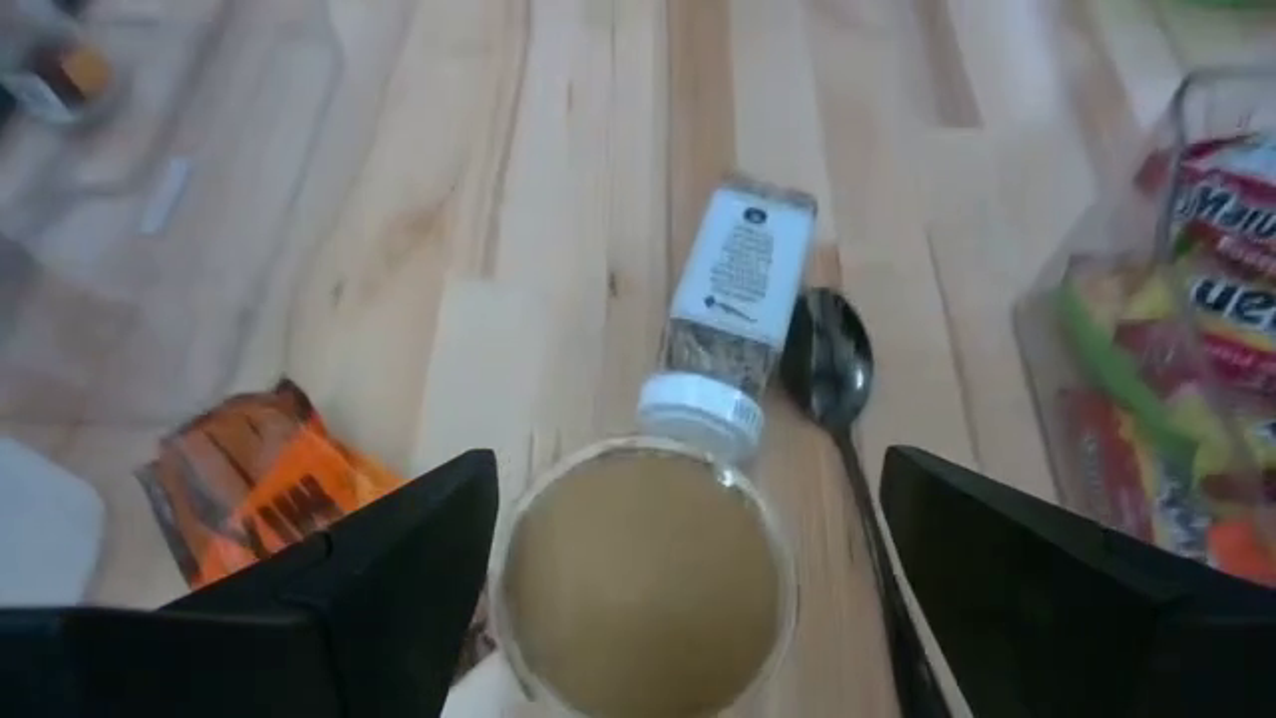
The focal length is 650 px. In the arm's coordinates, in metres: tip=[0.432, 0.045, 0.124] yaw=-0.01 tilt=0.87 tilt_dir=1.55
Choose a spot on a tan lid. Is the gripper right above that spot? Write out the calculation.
Tan lid: pixel (638, 581)
Going straight down, the gripper lands at: (692, 517)
Gap right in the image ≈ -0.011 m
Gap up in the image ≈ -0.012 m
Image right, in the arm's axes = (cos(yaw), sin(yaw)) = (cos(-0.01), sin(-0.01)) = (1.000, -0.010)
Image up, in the arm's axes = (-sin(yaw), cos(yaw)) = (0.010, 1.000)
Move = gap right × image right + gap up × image up = -0.011 × (1.000, -0.010) + (-0.012) × (0.010, 1.000) = (-0.011, -0.012) m
New position = tip + move = (0.432, 0.045) + (-0.011, -0.012) = (0.421, 0.033) m
Distance to move = √((-0.011)² + (-0.012)²) = 0.016 m
Lined up (within 0.02 m)? 0.016 < 0.02, so yes
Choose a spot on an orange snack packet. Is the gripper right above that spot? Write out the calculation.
Orange snack packet: pixel (256, 485)
Going straight down, the gripper lands at: (692, 517)
Gap right in the image ≈ -0.138 m
Gap up in the image ≈ 0.034 m
Image right, in the arm's axes = (cos(yaw), sin(yaw)) = (cos(-0.01), sin(-0.01)) = (1.000, -0.010)
Image up, in the arm's axes = (-sin(yaw), cos(yaw)) = (0.010, 1.000)
Move = gap right × image right + gap up × image up = -0.138 × (1.000, -0.010) + 0.034 × (0.010, 1.000) = (-0.138, 0.035) m
New position = tip + move = (0.432, 0.045) + (-0.138, 0.035) = (0.294, 0.080) m
Distance to move = √((-0.138)² + 0.035²) = 0.142 m
Lined up (within 0.02 m)? 0.142 ≥ 0.02, so no
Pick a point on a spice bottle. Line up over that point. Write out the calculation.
Spice bottle: pixel (732, 276)
Going straight down, the gripper lands at: (692, 517)
Gap right in the image ≈ 0.023 m
Gap up in the image ≈ 0.108 m
Image right, in the arm's axes = (cos(yaw), sin(yaw)) = (cos(-0.01), sin(-0.01)) = (1.000, -0.010)
Image up, in the arm's axes = (-sin(yaw), cos(yaw)) = (0.010, 1.000)
Move = gap right × image right + gap up × image up = 0.023 × (1.000, -0.010) + 0.108 × (0.010, 1.000) = (0.024, 0.108) m
New position = tip + move = (0.432, 0.045) + (0.024, 0.108) = (0.456, 0.153) m
Distance to move = √(0.024² + 0.108²) = 0.111 m
Lined up to begin with (within 0.02 m)? 0.111 ≥ 0.02, so no
